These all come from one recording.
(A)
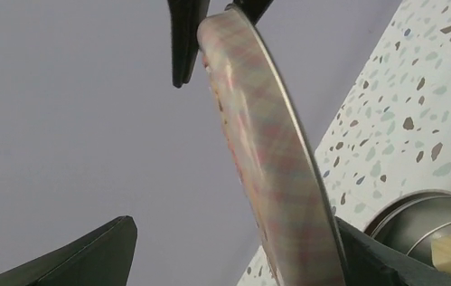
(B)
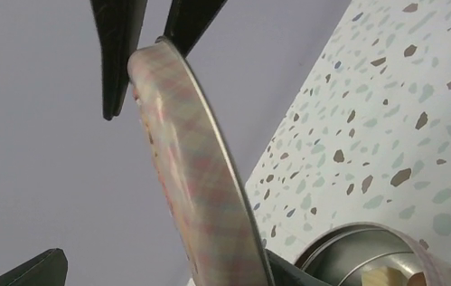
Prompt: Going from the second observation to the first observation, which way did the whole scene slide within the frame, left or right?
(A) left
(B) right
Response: (B)

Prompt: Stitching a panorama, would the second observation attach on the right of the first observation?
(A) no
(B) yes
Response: (B)

